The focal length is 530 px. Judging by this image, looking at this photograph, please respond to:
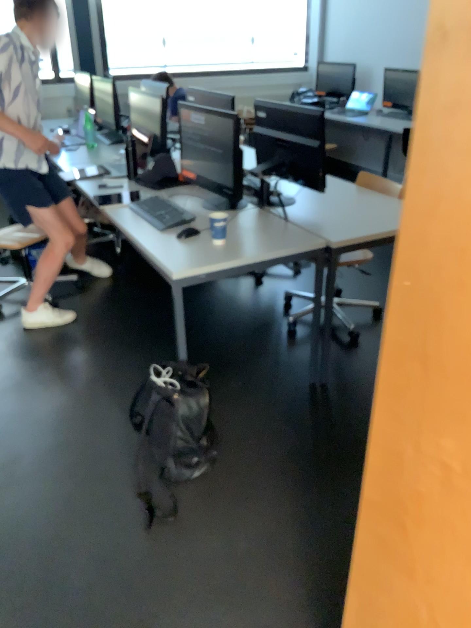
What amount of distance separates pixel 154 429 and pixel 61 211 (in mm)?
1507

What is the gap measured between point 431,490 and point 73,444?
1.78 m

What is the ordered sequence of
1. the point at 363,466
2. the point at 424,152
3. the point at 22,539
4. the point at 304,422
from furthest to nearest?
1. the point at 304,422
2. the point at 22,539
3. the point at 363,466
4. the point at 424,152

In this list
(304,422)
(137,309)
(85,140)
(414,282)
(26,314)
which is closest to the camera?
(414,282)

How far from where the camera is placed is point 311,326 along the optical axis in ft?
8.25

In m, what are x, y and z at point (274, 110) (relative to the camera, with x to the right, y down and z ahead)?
(0.20, -1.00, 2.69)

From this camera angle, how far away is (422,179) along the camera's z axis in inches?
25.0

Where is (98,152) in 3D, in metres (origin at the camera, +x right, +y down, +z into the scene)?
(-1.01, -1.15, 3.92)

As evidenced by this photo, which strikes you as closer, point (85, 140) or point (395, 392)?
point (395, 392)

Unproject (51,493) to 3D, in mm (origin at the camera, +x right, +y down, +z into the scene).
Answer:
(-680, 692, 1969)

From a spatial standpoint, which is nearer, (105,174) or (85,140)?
(105,174)

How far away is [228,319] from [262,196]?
827 millimetres

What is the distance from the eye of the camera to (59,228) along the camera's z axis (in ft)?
9.47

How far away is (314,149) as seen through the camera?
104 inches

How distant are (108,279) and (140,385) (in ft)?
5.83

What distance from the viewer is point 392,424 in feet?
2.56

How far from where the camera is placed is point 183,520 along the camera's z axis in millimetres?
1855

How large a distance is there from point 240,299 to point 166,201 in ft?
2.95

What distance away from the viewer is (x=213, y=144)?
8.68 ft

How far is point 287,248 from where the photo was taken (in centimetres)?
224

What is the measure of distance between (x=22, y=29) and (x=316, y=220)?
1.66 m

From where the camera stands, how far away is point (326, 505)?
1916mm

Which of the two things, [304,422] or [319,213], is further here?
[319,213]
